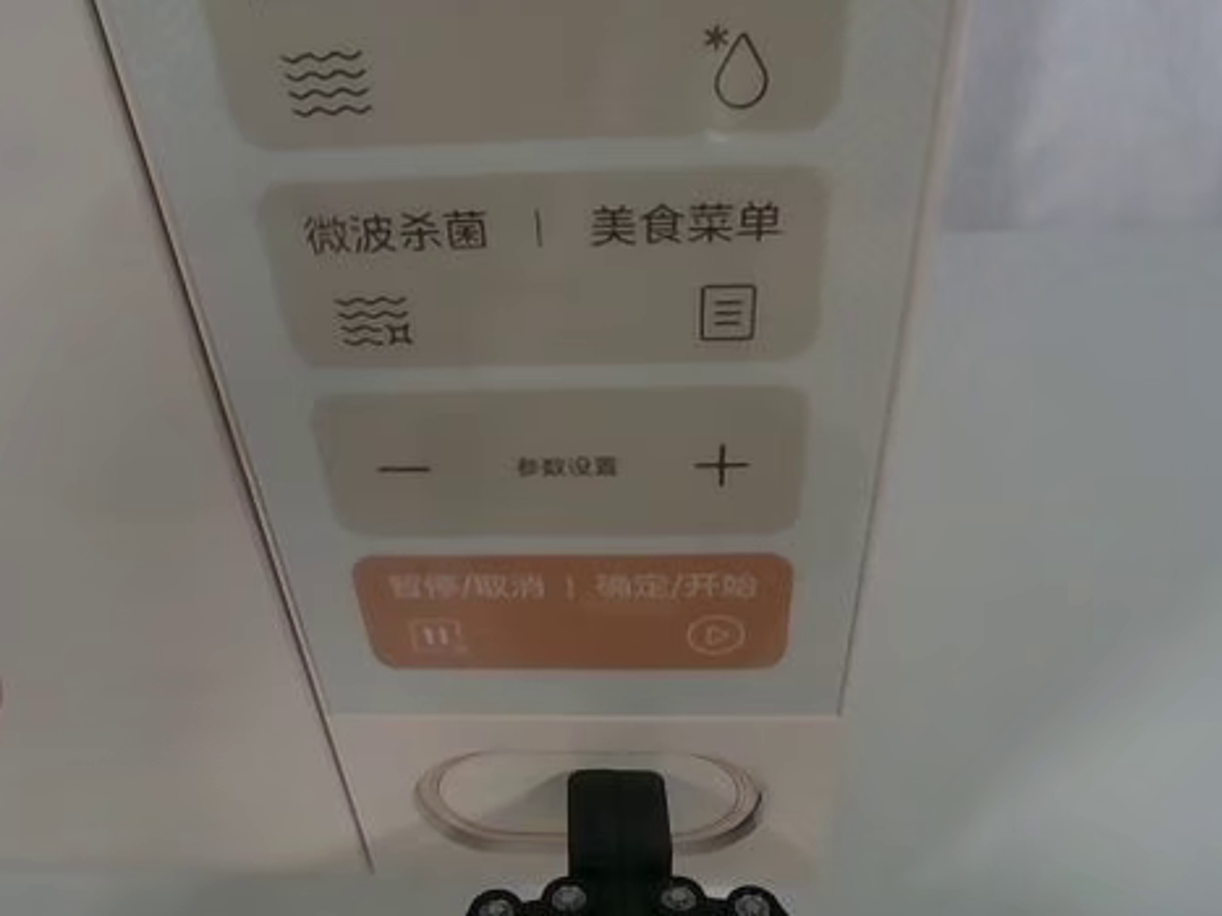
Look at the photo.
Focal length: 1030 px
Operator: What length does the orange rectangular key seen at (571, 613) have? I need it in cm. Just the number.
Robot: 5.8
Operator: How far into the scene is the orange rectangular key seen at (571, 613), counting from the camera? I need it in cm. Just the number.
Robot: 14.1
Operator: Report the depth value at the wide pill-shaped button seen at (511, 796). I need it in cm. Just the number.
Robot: 16.9
